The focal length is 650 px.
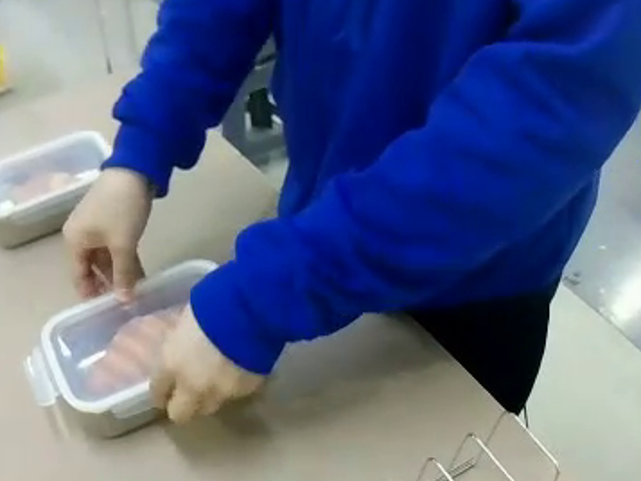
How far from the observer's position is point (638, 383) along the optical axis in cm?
169.3

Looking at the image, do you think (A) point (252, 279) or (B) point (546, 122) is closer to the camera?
(B) point (546, 122)

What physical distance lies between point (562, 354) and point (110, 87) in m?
1.41

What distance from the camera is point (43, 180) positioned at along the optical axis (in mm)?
837

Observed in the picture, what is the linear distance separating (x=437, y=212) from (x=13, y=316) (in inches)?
19.45

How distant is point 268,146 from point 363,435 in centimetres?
218.3

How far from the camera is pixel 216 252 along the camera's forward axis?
0.75 metres

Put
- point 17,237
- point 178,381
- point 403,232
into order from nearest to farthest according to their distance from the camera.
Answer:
point 403,232 → point 178,381 → point 17,237

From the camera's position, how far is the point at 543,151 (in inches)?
16.16

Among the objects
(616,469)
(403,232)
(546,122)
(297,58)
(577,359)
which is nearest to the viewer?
(546,122)

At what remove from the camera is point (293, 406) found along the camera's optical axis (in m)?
0.58

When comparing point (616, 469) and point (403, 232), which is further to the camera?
point (616, 469)

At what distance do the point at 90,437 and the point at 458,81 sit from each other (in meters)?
0.44

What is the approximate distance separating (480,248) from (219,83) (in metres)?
0.32

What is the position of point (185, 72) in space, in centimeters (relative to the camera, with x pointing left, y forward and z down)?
(12.7, 60.8, -16.5)

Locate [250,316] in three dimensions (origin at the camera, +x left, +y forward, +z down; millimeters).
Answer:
(52, 479, 57)

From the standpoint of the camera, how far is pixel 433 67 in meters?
0.50

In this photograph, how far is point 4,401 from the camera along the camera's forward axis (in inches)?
22.86

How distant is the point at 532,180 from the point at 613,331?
1645mm

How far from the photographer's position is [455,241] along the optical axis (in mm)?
448

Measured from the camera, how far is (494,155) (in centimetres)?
41.6

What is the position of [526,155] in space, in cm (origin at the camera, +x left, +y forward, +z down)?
(-13.6, 41.3, -5.8)
